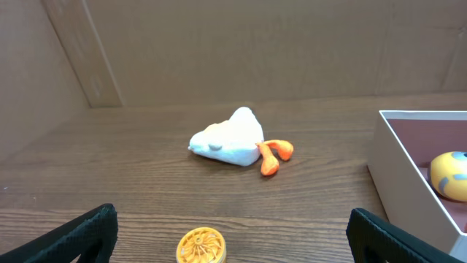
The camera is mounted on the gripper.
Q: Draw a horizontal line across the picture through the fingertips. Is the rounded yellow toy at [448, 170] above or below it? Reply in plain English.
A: The rounded yellow toy at [448, 170] appears above the fingertips in the picture.
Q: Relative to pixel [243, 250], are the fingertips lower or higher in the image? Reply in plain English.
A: The fingertips are higher in the image.
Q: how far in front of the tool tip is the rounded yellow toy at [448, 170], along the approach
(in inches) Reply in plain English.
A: The remaining forward travel before the fingers are even with the rounded yellow toy at [448, 170] is 6.0 in.
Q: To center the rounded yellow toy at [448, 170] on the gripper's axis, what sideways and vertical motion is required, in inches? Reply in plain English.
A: The alignment correction needed for the rounded yellow toy at [448, 170] in the tool frame is 9.8 in right and 3.4 in down.
